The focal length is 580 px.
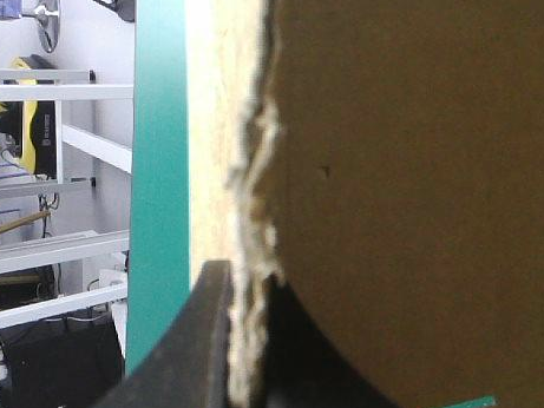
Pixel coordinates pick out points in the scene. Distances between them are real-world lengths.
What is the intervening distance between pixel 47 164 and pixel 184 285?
2.934 meters

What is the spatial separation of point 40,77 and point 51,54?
48.6 cm

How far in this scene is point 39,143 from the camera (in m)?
3.249

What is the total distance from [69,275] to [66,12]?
1503 millimetres

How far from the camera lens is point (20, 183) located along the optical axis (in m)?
3.464

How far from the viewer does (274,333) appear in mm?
90

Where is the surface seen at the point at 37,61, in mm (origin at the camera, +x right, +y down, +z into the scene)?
(-1459, -883, 3514)

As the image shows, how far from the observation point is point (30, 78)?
10.048ft

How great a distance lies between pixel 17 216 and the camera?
12.045 ft

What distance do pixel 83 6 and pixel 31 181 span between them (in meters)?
1.128

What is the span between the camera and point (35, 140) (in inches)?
127.58

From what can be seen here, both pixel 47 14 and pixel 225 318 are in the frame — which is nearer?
pixel 225 318

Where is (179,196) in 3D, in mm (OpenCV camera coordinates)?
(-86, -7, 544)

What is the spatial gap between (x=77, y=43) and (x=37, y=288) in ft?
5.021

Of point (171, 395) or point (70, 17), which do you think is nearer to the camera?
point (171, 395)

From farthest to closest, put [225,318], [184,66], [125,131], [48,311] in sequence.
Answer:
[125,131] > [48,311] > [184,66] > [225,318]

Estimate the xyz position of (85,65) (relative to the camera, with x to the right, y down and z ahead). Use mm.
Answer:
(-992, -737, 3017)

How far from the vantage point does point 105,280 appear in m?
2.479

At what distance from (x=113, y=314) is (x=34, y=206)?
5.407 ft

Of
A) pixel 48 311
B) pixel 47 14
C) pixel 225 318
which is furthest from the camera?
pixel 47 14

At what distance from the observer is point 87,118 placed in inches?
118.17

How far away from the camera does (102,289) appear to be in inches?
87.33

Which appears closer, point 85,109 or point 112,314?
point 112,314
